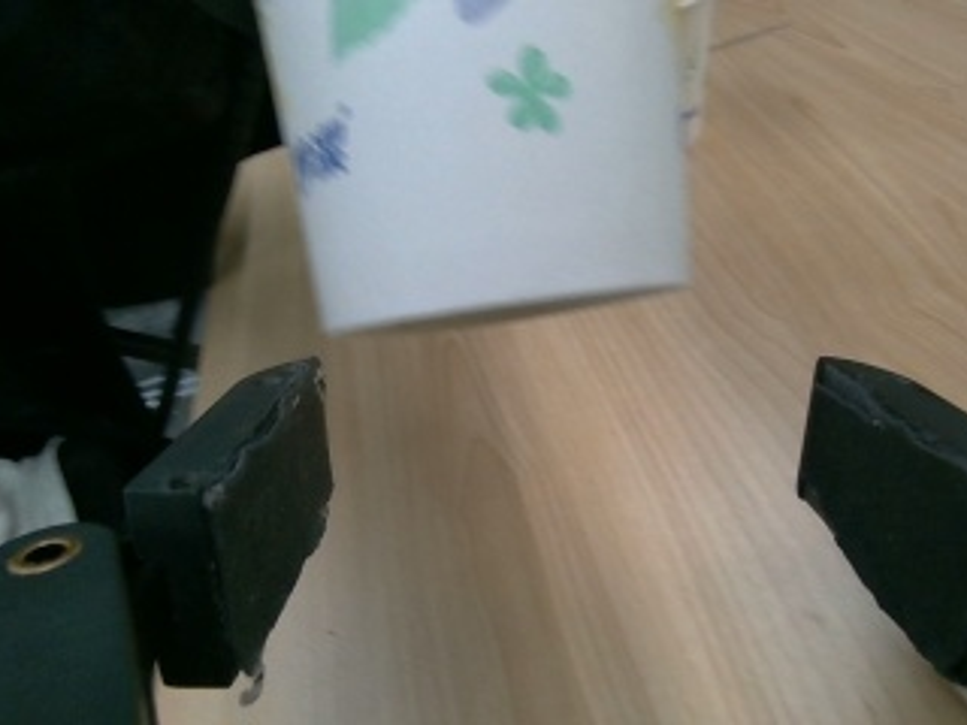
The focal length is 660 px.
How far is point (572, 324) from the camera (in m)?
0.29
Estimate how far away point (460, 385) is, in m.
0.28
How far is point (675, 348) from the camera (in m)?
0.27
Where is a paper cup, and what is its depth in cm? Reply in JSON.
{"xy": [478, 113], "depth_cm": 7.6}
